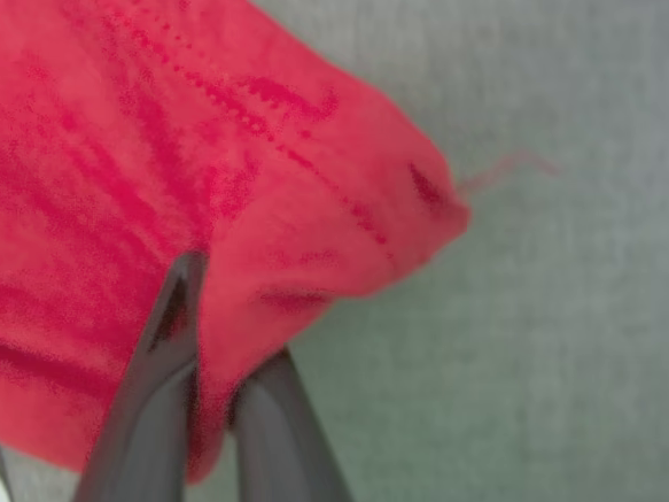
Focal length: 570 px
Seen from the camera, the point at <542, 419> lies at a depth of 121 millimetres.
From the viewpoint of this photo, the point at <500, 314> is 119 millimetres away.
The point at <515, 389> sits 120 millimetres from the camera.
